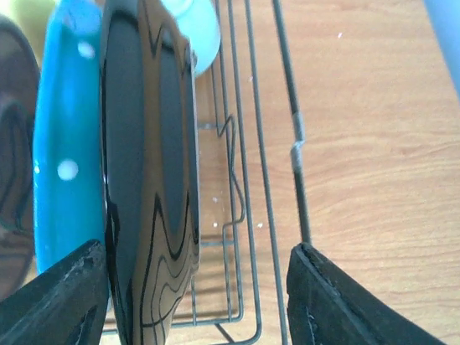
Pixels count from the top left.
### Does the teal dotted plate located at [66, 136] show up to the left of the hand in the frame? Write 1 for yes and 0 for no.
1

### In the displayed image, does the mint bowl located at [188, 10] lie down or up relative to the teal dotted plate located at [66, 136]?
Up.

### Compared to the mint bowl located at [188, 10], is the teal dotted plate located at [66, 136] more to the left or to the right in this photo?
Left.

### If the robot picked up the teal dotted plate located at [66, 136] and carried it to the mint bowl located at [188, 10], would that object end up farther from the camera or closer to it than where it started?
Farther.

